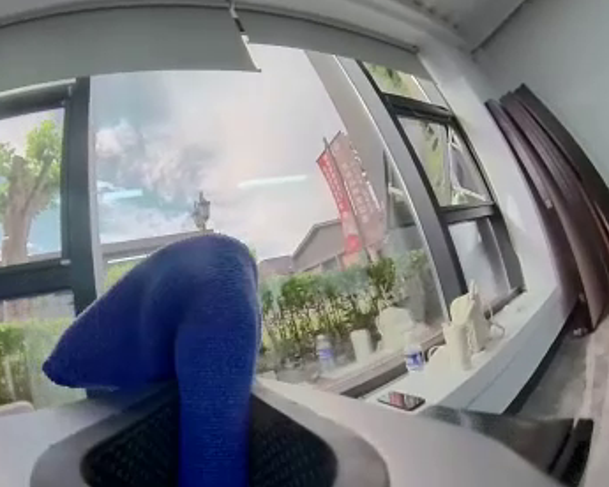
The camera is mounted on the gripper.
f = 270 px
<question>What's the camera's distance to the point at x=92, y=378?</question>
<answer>0.07 meters</answer>
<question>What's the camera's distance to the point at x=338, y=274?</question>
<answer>1.34 meters</answer>
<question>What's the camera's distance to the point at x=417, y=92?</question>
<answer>2.02 meters</answer>
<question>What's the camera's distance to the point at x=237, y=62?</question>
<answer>1.13 meters</answer>
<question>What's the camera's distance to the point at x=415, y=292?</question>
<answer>1.60 meters</answer>
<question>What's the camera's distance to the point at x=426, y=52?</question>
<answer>2.15 meters</answer>
